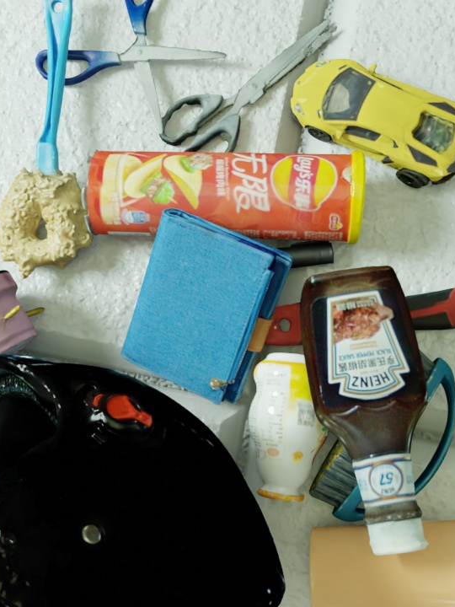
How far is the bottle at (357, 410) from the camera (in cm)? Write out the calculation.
Opposite edges: (348, 269), (397, 554)
True size across the view ≈ 20.1 cm
Apparent size = √((397 - 348)² + (554 - 269)²) = 289 px
Focal length ≈ 770 px
Depth = focal length × true size / apparent size = 770 × 20.1 / 289 = 53.6 cm
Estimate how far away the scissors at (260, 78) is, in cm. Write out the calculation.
Opposite edges: (162, 127), (334, 32)
True size across the view ≈ 16.5 cm
Apparent size = √((334 - 162)² + (127 - 32)²) = 196 px
Depth = focal length × true size / apparent size = 770 × 16.5 / 196 = 64.8 cm
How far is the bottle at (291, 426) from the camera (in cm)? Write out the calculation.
Opposite edges: (273, 352), (299, 501)
True size across the view ≈ 11.5 cm
Apparent size = √((299 - 273)² + (501 - 352)²) = 151 px
Depth = focal length × true size / apparent size = 770 × 11.5 / 151 = 58.6 cm
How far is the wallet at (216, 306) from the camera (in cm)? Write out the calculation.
Opposite edges: (231, 230), (176, 384)
True size across the view ≈ 12.6 cm
Apparent size = √((231 - 176)² + (384 - 230)²) = 164 px
Depth = focal length × true size / apparent size = 770 × 12.6 / 164 = 59.2 cm
